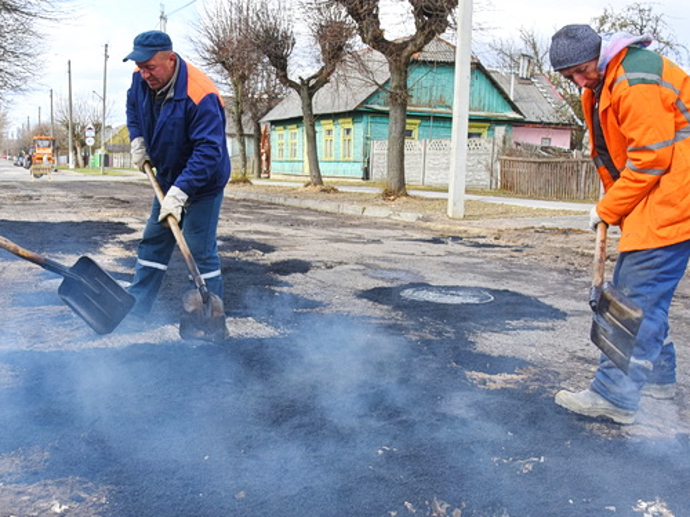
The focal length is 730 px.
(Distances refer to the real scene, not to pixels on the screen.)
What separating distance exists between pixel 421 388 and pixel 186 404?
1.15 m

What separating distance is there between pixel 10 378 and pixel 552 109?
133ft

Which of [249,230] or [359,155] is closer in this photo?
[249,230]

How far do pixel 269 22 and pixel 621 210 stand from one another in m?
24.3

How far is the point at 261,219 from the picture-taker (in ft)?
44.0

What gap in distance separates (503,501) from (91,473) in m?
1.40

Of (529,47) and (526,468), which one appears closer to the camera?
(526,468)

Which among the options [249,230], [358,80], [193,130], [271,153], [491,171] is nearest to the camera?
[193,130]

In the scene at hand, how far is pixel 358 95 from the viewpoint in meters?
33.4

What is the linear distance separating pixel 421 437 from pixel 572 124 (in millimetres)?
38896

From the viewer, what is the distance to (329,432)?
2937mm

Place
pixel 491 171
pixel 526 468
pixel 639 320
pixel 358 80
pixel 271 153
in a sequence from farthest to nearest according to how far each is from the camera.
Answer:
pixel 271 153 > pixel 358 80 > pixel 491 171 > pixel 639 320 > pixel 526 468

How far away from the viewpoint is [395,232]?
1181cm

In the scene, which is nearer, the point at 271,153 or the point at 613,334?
the point at 613,334

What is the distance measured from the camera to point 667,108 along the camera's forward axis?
322 cm

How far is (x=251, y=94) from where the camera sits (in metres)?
33.5

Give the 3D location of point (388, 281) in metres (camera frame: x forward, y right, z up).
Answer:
(6.63, 0.37, -0.21)

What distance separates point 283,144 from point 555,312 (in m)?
35.6

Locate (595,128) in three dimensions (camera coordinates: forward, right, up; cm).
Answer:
(369, 118, 61)

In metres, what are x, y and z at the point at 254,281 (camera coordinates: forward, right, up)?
(6.34, -0.80, -0.21)

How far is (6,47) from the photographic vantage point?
2011 cm

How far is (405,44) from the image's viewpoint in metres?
18.7

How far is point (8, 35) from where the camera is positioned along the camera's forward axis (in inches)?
783
